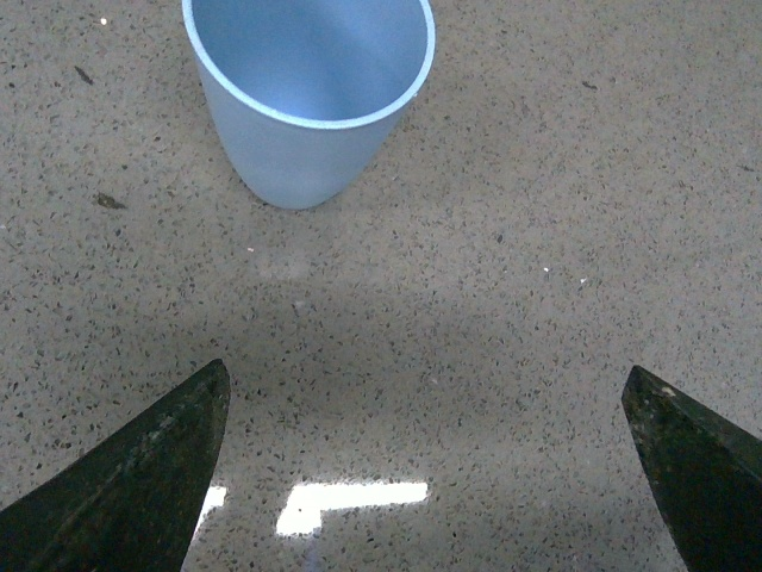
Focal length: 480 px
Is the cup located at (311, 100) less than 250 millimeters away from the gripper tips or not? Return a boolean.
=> True
